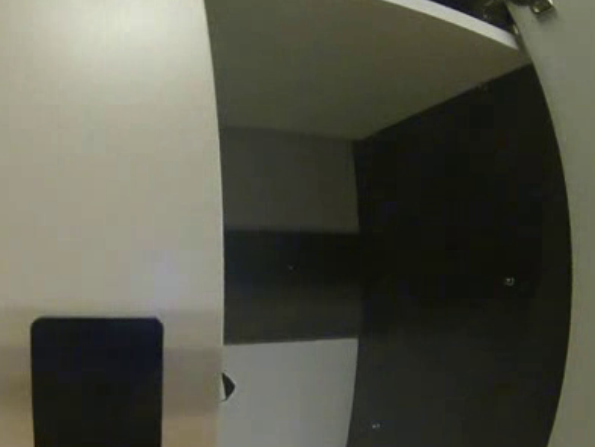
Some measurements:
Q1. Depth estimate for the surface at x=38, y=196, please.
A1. roughly 13.2 cm

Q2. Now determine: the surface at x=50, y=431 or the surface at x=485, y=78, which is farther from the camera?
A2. the surface at x=485, y=78

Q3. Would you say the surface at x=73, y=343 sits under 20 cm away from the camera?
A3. yes

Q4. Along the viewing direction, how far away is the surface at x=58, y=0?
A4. roughly 14.6 cm

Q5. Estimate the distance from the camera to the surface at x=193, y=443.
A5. roughly 14.3 cm

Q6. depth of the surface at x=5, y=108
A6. roughly 13.1 cm

